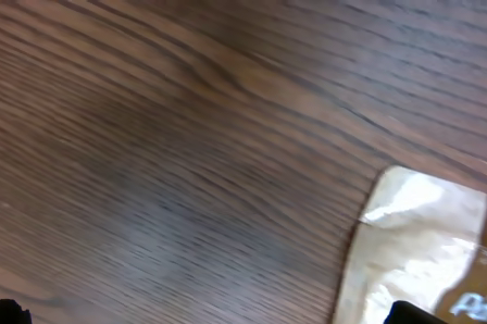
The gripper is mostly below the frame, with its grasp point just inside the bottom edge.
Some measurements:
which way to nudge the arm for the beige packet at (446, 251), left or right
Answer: right
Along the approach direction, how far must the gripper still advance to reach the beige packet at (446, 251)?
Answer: 2.1in
